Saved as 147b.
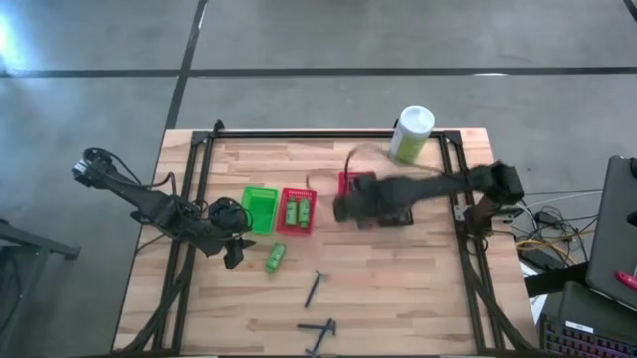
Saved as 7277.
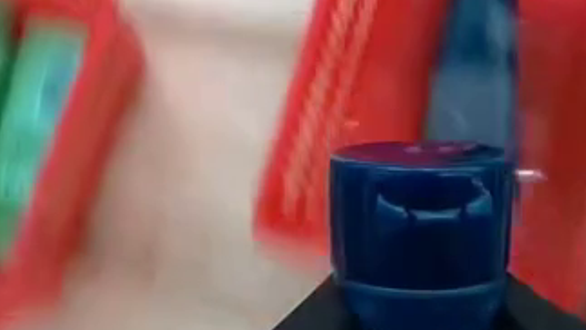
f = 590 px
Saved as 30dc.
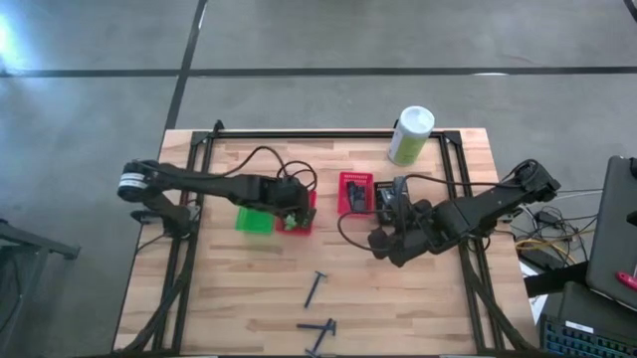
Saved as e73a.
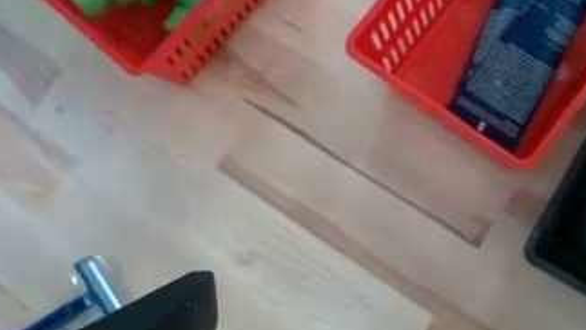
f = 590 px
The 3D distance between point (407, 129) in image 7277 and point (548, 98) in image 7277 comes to 0.061 m.
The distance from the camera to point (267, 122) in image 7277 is 0.268 m.
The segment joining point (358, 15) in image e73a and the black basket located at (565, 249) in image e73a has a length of 0.185 m.
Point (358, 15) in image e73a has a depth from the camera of 0.364 m.
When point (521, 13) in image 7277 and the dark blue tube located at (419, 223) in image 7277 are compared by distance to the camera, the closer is the dark blue tube located at (419, 223) in image 7277.
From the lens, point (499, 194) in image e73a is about 0.311 m away.
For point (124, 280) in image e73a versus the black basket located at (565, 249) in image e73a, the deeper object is point (124, 280) in image e73a.
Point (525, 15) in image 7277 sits 0.246 m from the camera.
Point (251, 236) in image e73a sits 0.343 m from the camera.
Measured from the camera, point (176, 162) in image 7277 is 0.274 m away.
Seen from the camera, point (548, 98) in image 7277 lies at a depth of 0.239 m.
